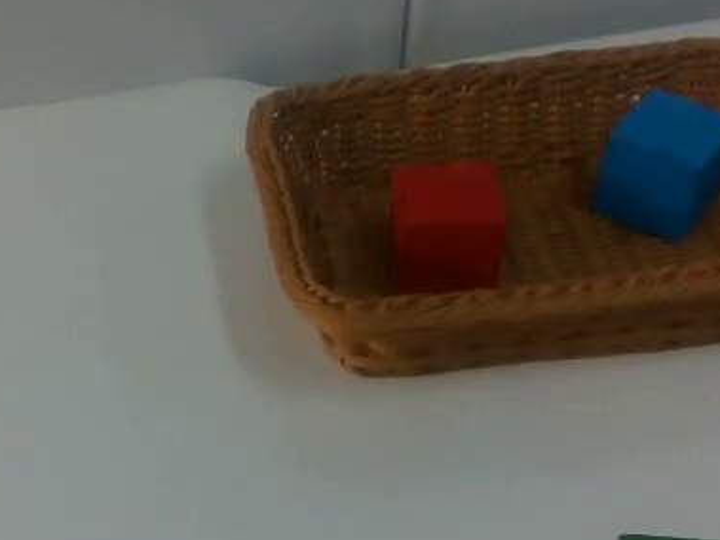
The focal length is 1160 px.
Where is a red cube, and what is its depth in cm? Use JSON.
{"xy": [449, 208], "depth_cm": 56.0}
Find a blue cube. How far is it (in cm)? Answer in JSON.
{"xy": [669, 154], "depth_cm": 58.0}
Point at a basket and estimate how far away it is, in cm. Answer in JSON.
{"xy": [593, 288], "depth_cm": 51.5}
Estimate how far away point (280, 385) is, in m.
0.57
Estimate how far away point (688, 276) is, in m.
0.52
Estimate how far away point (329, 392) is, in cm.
56.6
